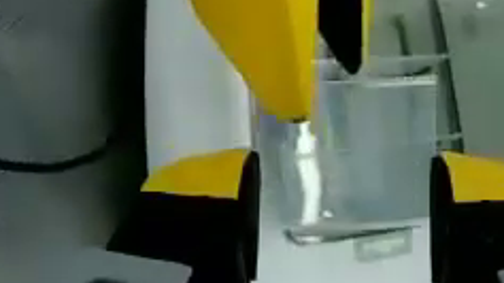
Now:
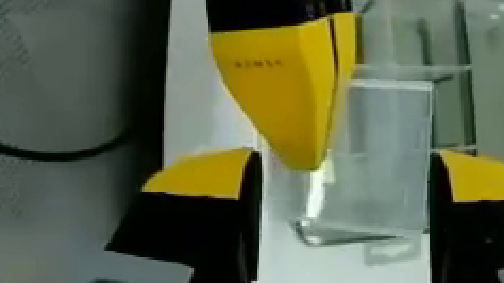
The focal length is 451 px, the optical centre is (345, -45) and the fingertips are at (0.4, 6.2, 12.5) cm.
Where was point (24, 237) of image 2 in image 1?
[11, 249]
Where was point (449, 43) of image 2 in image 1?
[426, 33]
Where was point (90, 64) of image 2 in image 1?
[70, 76]
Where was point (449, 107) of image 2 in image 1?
[431, 97]
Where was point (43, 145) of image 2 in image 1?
[27, 156]
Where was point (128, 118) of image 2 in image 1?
[111, 128]
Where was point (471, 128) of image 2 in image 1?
[454, 116]
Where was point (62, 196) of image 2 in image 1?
[48, 209]
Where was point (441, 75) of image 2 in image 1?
[420, 66]
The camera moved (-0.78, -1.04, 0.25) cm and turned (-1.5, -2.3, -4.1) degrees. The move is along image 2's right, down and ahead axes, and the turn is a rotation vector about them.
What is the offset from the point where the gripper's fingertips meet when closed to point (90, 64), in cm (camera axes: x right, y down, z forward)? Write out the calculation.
Same point in image 1: (70, 76)
Lens distortion: large, but it has little effect on this depth
Without the rotation = (70, 76) rotated by (1.5, 2.3, 4.1) degrees = (89, 42)
Shift in y = 42 − 64 = -22 px
Pixels from centre = 42 − (-45) = 87 px
Depth = (focal length × move down − pixels from centre × move ahead) ÷ shift = (451 × (-1.04) − 87 × 0.25) ÷ (-22) = (-469.04 − 21.75) ÷ (-22) = -490.79 ÷ (-22) = 22.3 cm
Right of the camera ≈ -14.6 cm
Down from the camera ≈ 6.3 cm
From the fingertips = (right, down, depth) − fingertips = (-14.6, 6.3, 22.3) − (0.4, 6.2, 12.5) = (-15.0, 0.1, 9.8) cm
Would the fingertips close on that exact spot? no
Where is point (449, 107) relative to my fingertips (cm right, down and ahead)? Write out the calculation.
Same point in image 1: (431, 97)
Lens distortion: too large to triangulate
Estimated depth ≈ 29.2 cm
Right of the camera ≈ 7.2 cm
Down from the camera ≈ 10.5 cm
From the fingertips = (right, down, depth) − fingertips = (7.2, 10.5, 29.2) − (0.4, 6.2, 12.5) = (6.8, 4.3, 16.7) cm
Would the fingertips close on that exact spot? no
